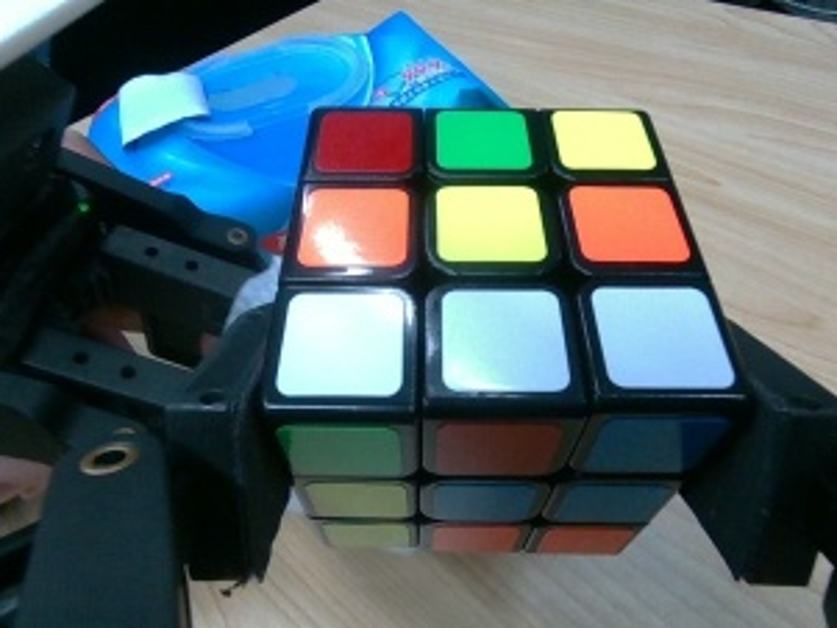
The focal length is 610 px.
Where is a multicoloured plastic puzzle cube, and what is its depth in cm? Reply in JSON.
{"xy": [504, 379], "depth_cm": 7.0}
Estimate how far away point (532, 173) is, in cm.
8.7
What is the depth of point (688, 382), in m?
0.07
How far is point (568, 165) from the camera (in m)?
0.09
